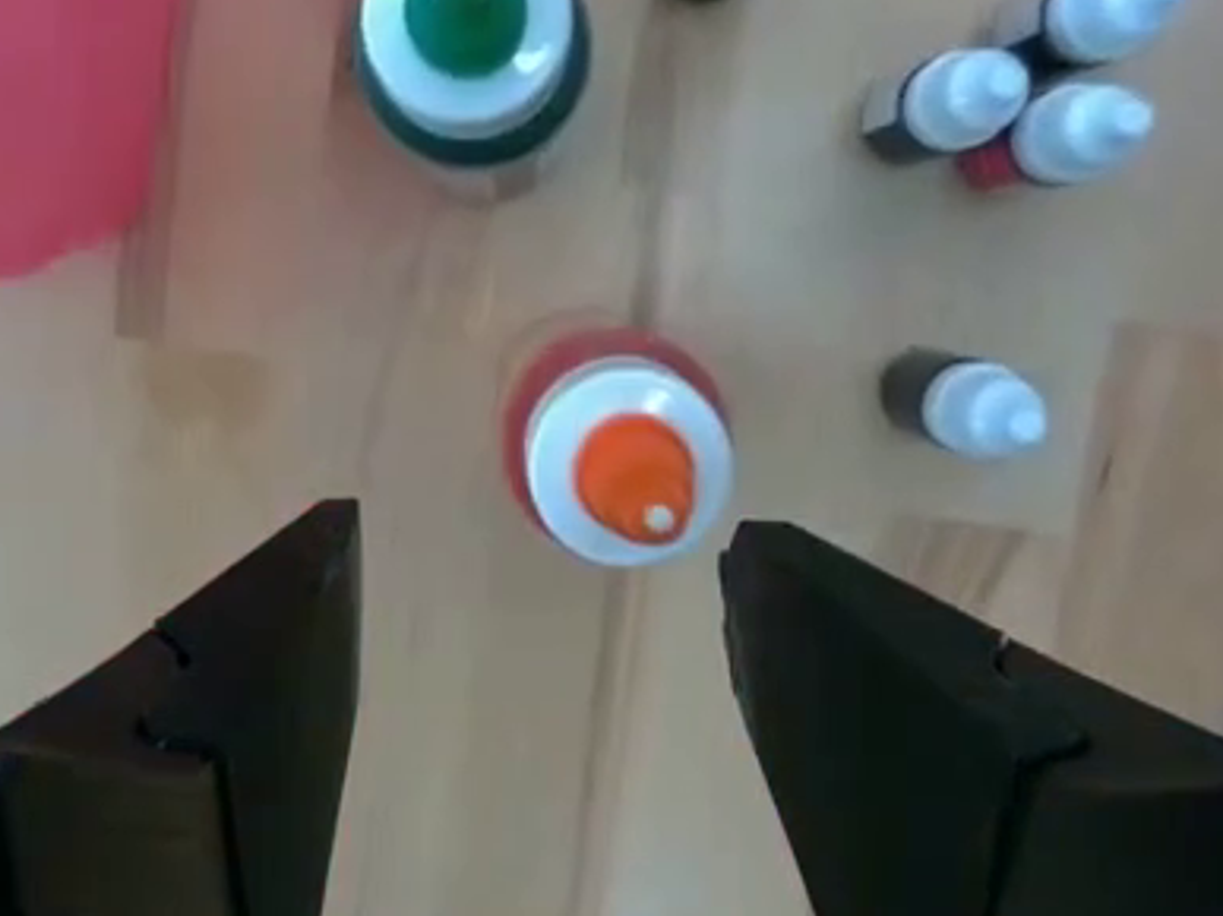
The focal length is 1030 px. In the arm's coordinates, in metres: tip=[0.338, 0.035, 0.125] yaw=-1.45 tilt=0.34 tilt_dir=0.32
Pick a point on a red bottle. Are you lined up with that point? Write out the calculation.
Red bottle: at (617, 450)
Spot straight below the gripper: (551, 520)
Gap right in the picture ≈ 0.008 m
Gap up in the picture ≈ 0.009 m
Picture right, in the arm's axes = (cos(yaw), sin(yaw)) = (cos(-1.45), sin(-1.45)) = (0.121, -0.993)
Picture up, in the arm's axes = (-sin(yaw), cos(yaw)) = (0.993, 0.121)
Move = gap right × picture right + gap up × picture up = 0.008 × (0.121, -0.993) + 0.009 × (0.993, 0.121) = (0.010, -0.007) m
New position = tip + move = (0.338, 0.035) + (0.010, -0.007) = (0.348, 0.028) m
Length of the move = √(0.010² + (-0.007)²) = 0.012 m
Lined up (within 0.02 m)? 0.012 < 0.02, so yes
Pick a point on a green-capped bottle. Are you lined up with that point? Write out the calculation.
Green-capped bottle: at (469, 30)
Spot straight below the gripper: (551, 520)
Gap right in the picture ≈ -0.011 m
Gap up in the picture ≈ 0.061 m
Picture right, in the arm's axes = (cos(yaw), sin(yaw)) = (cos(-1.45), sin(-1.45)) = (0.121, -0.993)
Picture up, in the arm's axes = (-sin(yaw), cos(yaw)) = (0.993, 0.121)
Move = gap right × picture right + gap up × picture up = -0.011 × (0.121, -0.993) + 0.061 × (0.993, 0.121) = (0.059, 0.018) m
New position = tip + move = (0.338, 0.035) + (0.059, 0.018) = (0.397, 0.053) m
Length of the move = √(0.059² + 0.018²) = 0.062 m
Lined up (within 0.02 m)? 0.062 ≥ 0.02, so no
